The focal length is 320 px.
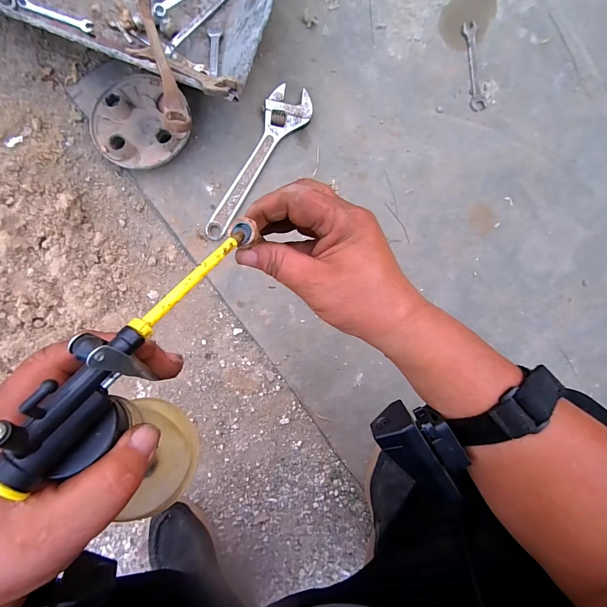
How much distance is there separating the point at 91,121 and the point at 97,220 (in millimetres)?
149

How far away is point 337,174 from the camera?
57.0cm

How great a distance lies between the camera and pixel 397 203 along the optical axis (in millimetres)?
587

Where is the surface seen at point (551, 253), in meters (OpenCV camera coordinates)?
(0.486, -0.099, 0.633)

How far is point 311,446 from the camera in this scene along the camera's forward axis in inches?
22.85

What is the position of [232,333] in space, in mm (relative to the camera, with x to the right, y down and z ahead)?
(-124, 52, 564)

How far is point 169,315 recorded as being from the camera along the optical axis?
1.791ft

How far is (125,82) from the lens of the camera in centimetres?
51.0

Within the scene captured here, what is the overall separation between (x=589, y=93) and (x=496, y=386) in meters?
0.774

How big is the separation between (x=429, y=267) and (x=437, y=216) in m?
0.096

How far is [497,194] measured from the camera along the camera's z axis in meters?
0.617

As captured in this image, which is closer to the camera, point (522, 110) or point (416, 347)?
point (416, 347)

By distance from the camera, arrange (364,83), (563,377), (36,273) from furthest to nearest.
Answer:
(563,377)
(364,83)
(36,273)

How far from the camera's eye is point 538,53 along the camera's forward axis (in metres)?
0.613

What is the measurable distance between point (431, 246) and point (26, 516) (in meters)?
0.613

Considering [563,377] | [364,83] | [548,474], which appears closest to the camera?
[548,474]

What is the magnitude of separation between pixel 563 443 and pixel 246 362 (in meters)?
0.457

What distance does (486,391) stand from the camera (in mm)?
200

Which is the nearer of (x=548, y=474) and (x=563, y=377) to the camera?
(x=548, y=474)

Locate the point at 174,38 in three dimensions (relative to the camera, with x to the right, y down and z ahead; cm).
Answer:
(-20.1, -41.2, 50.2)

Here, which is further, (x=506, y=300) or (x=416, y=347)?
(x=506, y=300)

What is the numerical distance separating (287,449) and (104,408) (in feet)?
1.557

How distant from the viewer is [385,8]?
57.7 cm
